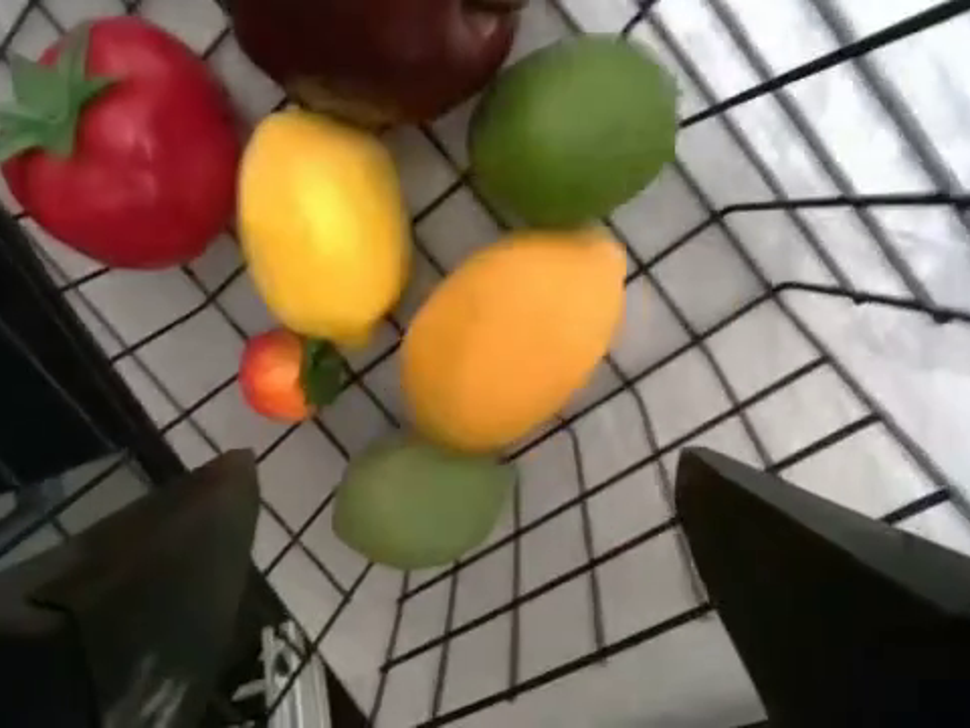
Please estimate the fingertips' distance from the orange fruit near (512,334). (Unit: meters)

0.070

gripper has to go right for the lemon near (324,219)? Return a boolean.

False

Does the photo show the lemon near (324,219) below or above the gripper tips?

Above

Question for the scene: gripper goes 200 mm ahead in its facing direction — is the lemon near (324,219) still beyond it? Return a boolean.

False

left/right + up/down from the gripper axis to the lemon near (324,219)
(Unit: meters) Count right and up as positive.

(-0.034, 0.031)

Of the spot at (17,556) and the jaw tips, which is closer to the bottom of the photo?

The spot at (17,556)

